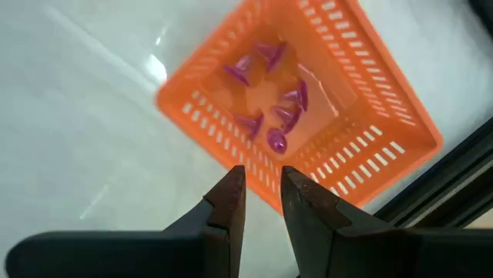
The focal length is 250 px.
Prompt: can u tell if the orange basket at (x=363, y=136) is left or right of gripper
Answer in a sentence.
Response: Pretty sure it's right.

Prompt: The small purple flared plastic trinket at (x=276, y=138) closer than 4 cm to the fingertips?
Response: nope

Prompt: If the hand keeps moving straight where it points, how far until the fingertips are level with the orange basket at (x=363, y=136)? Tell me briefly.
Response: 10.1 cm more.

